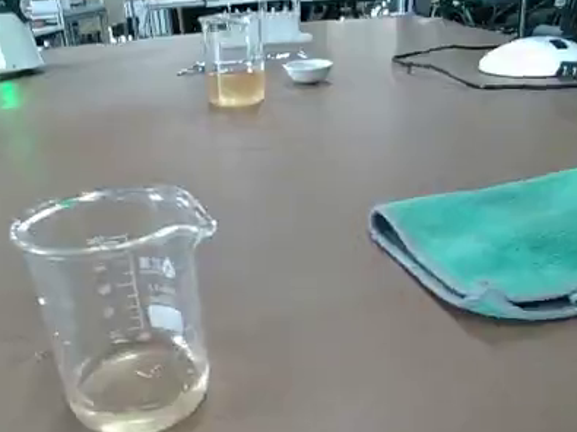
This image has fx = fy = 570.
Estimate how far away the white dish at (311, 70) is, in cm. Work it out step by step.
True size ≈ 5.7 cm
Edge pixels: (287, 71), (329, 71)
Size in pixels = 329 - 287 = 42 px
Depth = focal length · true size / size in pixels = 570 · 5.7 / 42 = 77.4 cm
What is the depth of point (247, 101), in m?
0.675
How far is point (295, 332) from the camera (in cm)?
24.3
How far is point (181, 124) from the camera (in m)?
0.621
